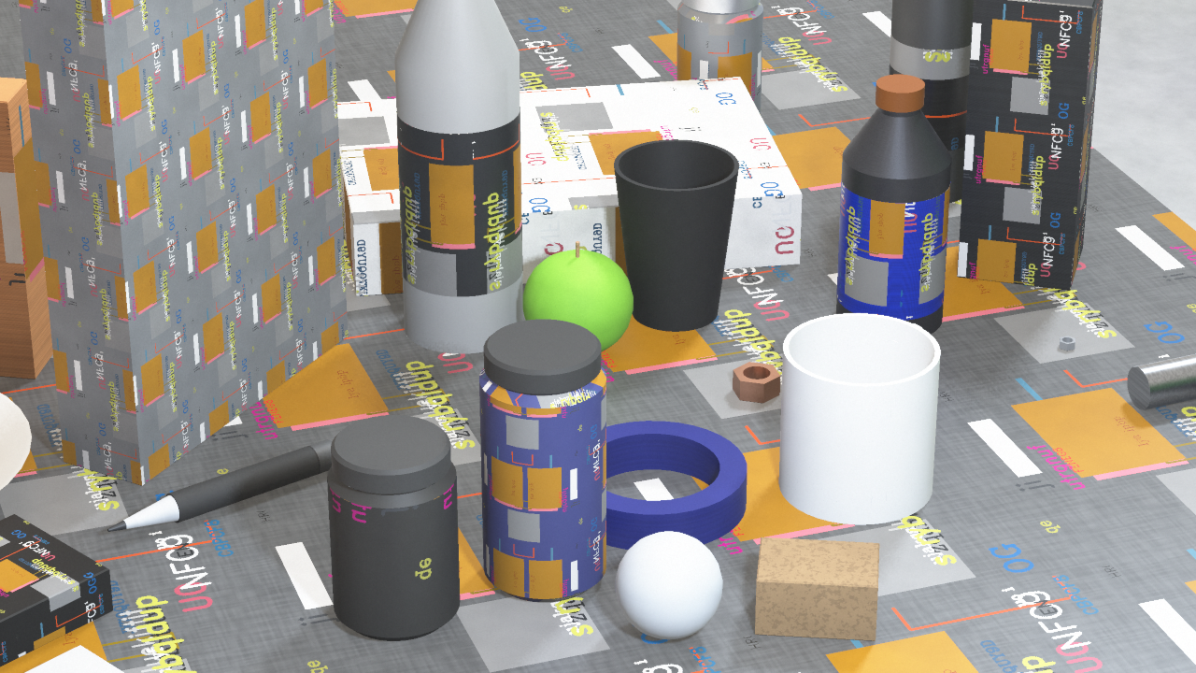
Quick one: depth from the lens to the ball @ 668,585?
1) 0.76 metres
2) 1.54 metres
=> 2
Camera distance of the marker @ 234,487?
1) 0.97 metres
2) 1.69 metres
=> 2
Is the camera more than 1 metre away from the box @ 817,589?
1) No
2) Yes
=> 2
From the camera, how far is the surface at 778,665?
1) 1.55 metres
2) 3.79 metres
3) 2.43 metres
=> 1
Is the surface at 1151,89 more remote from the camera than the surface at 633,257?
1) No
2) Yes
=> 2
